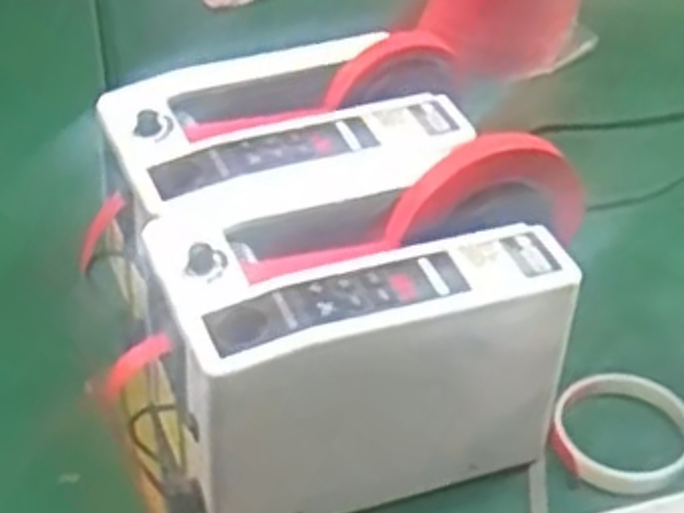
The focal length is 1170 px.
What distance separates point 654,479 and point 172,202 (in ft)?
1.063

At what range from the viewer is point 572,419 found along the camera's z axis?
0.735 metres

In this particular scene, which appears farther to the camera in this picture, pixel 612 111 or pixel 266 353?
pixel 612 111

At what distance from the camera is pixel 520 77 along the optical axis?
100.3 centimetres

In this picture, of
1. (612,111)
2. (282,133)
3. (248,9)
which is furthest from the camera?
(248,9)

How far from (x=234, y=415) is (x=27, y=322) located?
1312 millimetres

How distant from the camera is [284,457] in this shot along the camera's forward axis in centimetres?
62.1

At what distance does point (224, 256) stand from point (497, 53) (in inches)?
16.90

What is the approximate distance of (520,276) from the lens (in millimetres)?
619

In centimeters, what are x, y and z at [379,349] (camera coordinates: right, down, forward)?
(1.9, 4.8, 60.6)

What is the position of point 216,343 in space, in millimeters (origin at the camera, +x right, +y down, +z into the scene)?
(-62, 43, 574)

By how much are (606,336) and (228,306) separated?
303mm

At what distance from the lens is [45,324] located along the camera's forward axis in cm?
183.1

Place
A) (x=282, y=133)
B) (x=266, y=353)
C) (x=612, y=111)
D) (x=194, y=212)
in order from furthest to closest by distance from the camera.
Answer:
(x=612, y=111), (x=282, y=133), (x=194, y=212), (x=266, y=353)

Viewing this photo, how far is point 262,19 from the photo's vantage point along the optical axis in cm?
114.1

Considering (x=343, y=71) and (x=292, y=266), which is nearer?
(x=292, y=266)

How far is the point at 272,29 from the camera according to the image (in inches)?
45.03

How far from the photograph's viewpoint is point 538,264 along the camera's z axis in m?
0.625

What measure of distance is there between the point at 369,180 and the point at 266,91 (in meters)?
0.114

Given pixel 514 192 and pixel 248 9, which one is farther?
pixel 248 9

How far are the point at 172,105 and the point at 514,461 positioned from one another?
11.92 inches

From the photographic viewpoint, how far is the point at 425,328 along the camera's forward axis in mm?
602

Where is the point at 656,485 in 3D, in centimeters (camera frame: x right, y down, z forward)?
(18.3, 13.4, 68.8)
